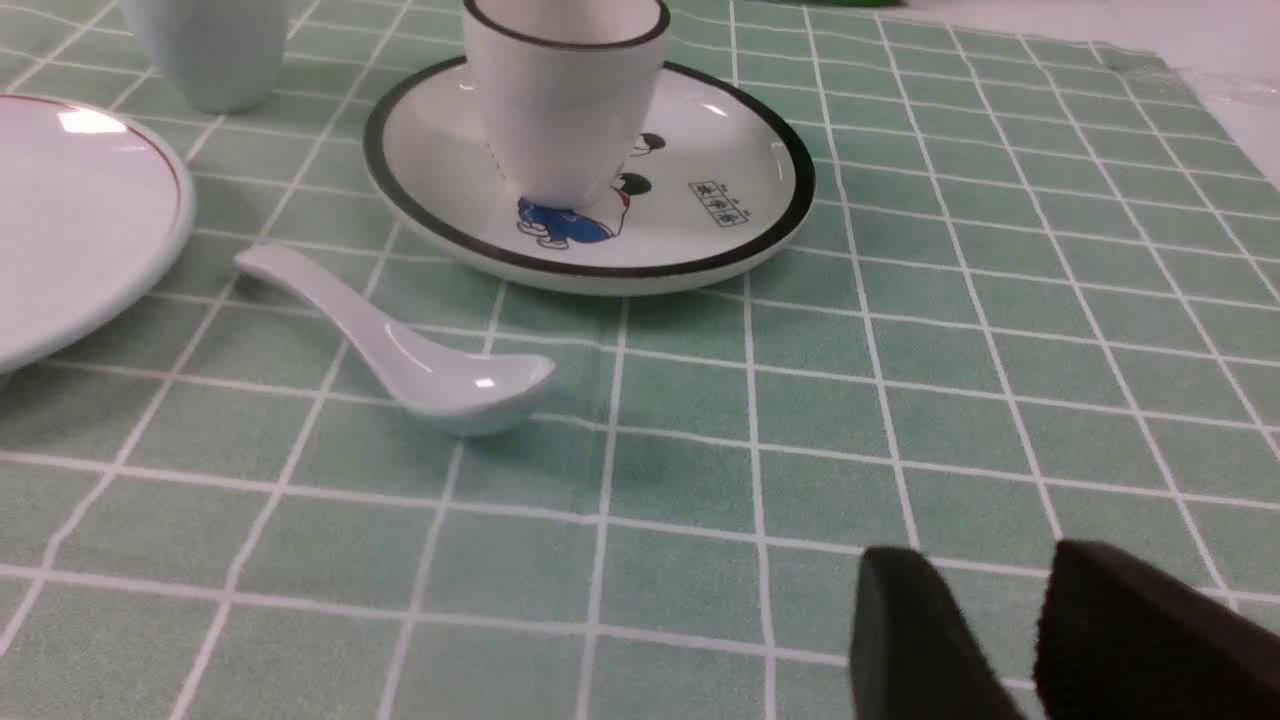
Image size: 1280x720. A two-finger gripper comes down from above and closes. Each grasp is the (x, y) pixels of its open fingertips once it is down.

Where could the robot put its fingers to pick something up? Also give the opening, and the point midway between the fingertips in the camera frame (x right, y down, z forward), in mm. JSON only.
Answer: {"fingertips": [[322, 389], [422, 323]], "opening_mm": 45, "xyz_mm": [-98, -7, 315]}

